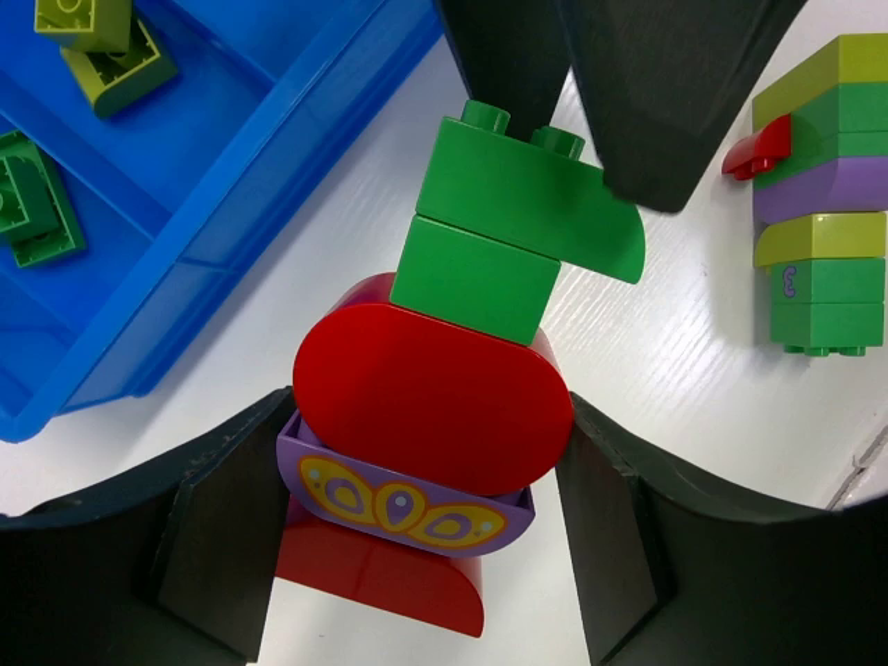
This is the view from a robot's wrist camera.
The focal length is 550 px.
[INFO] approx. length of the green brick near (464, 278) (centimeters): 3
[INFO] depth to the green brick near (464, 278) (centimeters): 11
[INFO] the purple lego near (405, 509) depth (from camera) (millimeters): 128
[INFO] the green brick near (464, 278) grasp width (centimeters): 2
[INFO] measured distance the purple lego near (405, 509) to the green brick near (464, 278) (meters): 0.06
